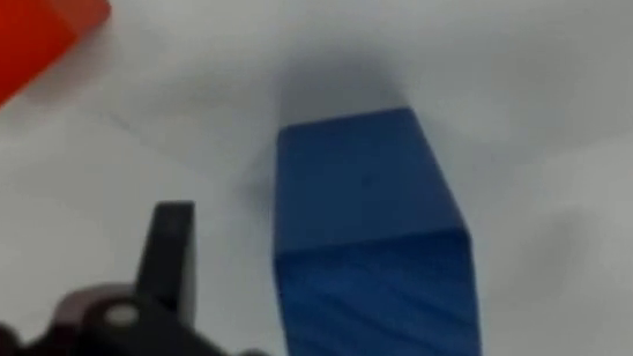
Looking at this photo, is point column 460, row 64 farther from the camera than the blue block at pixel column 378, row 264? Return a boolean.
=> True
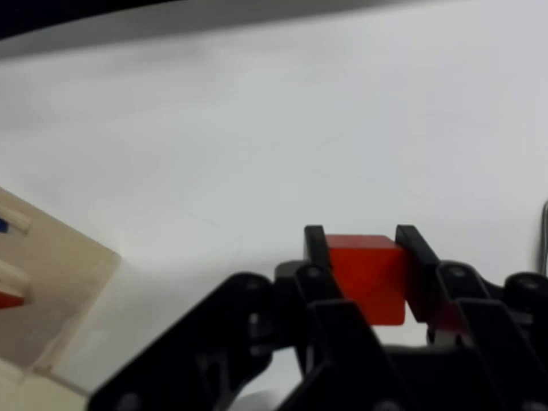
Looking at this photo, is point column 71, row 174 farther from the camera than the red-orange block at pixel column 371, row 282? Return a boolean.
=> True
